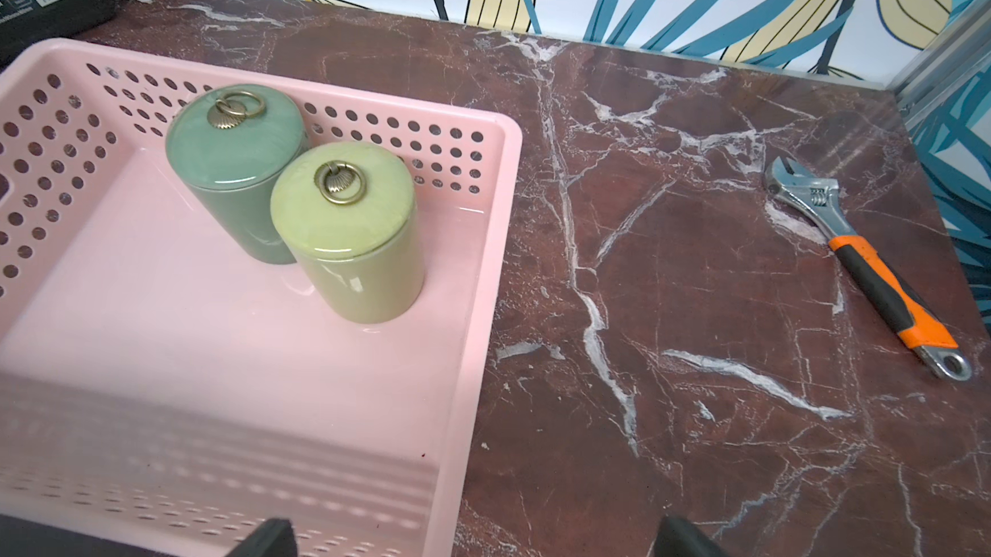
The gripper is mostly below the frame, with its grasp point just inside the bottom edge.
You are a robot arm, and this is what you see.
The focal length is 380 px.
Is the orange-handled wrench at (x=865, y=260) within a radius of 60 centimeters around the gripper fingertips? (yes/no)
Yes.
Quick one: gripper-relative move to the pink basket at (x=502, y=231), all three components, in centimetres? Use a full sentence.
In gripper coordinates, the offset from the fingertips to the pink basket at (x=502, y=231) is 1.4 centimeters right, 3.3 centimeters up and 15.1 centimeters forward.
